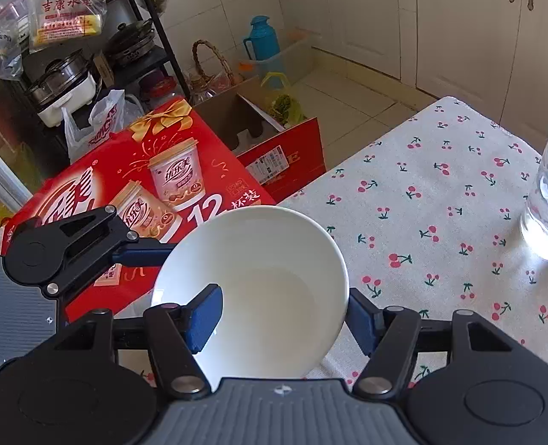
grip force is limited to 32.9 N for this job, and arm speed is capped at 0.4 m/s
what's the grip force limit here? 32.9 N
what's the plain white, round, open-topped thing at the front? it looks like a white cup or mug.
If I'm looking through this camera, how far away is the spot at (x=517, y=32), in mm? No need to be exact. 566 millimeters
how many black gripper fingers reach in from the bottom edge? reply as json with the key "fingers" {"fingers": 2}
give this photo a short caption gripper at a white cup on a floral tablecloth
